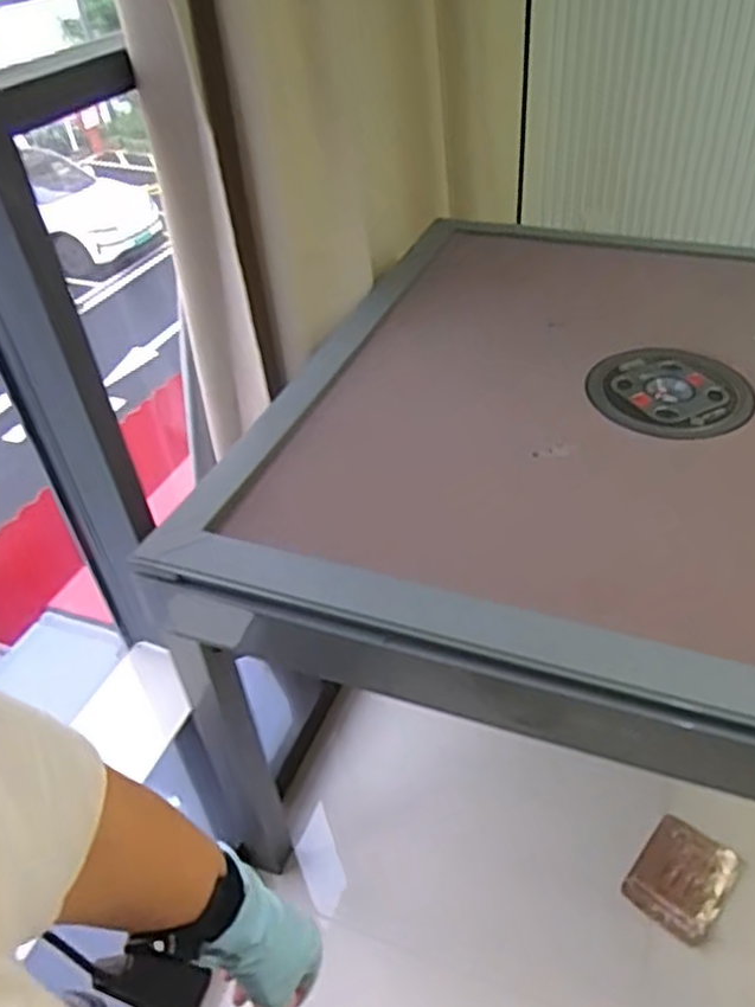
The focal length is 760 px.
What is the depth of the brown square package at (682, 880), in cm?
133.3
